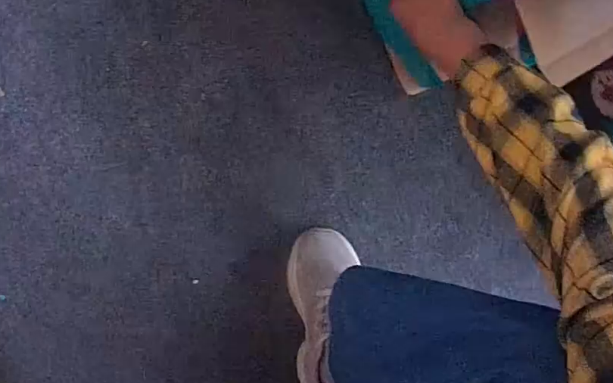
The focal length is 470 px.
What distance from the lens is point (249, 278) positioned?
2.084 feet

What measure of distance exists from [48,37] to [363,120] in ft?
1.50

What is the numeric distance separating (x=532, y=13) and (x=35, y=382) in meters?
0.78

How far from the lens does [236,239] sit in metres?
0.63

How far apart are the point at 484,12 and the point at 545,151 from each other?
0.667 feet

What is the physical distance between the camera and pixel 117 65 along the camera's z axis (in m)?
0.57

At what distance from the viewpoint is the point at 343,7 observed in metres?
0.64

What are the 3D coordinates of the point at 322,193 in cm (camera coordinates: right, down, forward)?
(2.2, 0.2, 65.0)

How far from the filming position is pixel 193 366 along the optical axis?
62.4 centimetres

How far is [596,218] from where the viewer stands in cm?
23.6

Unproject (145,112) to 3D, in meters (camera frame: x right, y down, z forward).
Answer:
(-0.211, -0.104, 0.581)

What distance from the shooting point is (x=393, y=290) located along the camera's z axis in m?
0.42

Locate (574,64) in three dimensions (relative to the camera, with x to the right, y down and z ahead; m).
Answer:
(0.267, -0.122, 0.394)

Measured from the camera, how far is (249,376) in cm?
63.9

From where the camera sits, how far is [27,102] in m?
0.54
